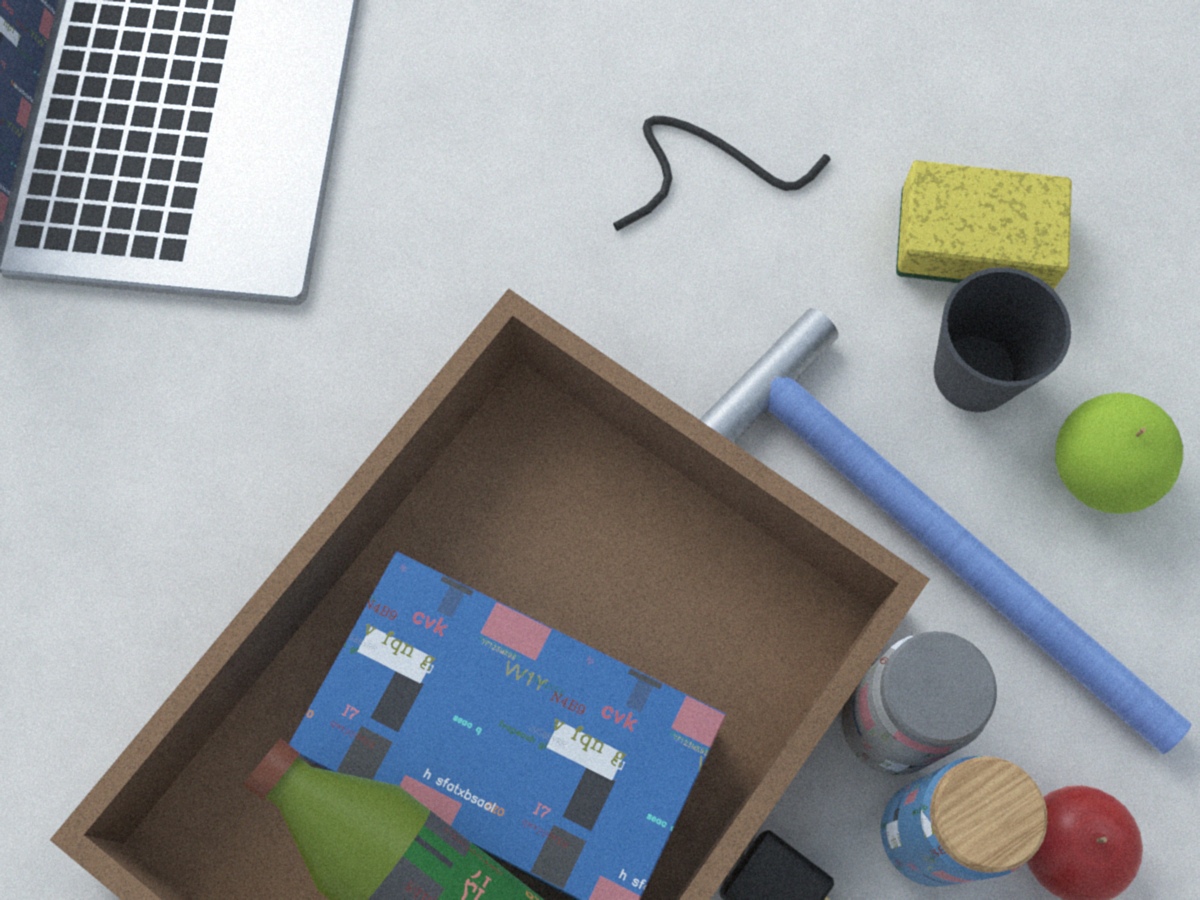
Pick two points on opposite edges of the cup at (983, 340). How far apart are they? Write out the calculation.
Real span: about 8.7 cm
Opposite edges: (934, 373), (1057, 294)
Apparent span = sqrt((1057 - 934)^2 + (373 - 294)^2) = 146 px
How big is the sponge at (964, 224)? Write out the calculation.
Real span: about 10.7 cm
Opposite edges: (900, 217), (1069, 236)
Apparent span = sqrt((1069 - 900)^2 + (236 - 217)^2) = 170 px
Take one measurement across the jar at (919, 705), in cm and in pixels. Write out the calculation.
Real span: about 6.2 cm
Opposite edges: (876, 662), (962, 747)
Apparent span = sqrt((962 - 876)^2 + (747 - 662)^2) = 121 px
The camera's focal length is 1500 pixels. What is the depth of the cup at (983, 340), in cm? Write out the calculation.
Distance = focal length * real span / apparent span = 1500 * 8.7 / 146 = 89.4 cm
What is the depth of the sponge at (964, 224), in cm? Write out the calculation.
Distance = focal length * real span / apparent span = 1500 * 10.7 / 170 = 94.4 cm
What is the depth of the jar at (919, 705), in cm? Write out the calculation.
Distance = focal length * real span / apparent span = 1500 * 6.2 / 121 = 76.9 cm
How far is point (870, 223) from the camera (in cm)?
99.5
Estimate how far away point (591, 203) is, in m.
0.999
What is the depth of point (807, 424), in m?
0.925
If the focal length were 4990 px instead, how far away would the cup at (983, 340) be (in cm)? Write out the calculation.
Distance = focal length * real span / apparent span = 4990 * 8.7 / 146 = 297.3 cm
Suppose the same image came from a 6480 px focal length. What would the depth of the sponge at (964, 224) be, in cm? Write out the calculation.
Distance = focal length * real span / apparent span = 6480 * 10.7 / 170 = 407.9 cm
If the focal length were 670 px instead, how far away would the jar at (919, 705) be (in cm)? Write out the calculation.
Distance = focal length * real span / apparent span = 670 * 6.2 / 121 = 34.3 cm
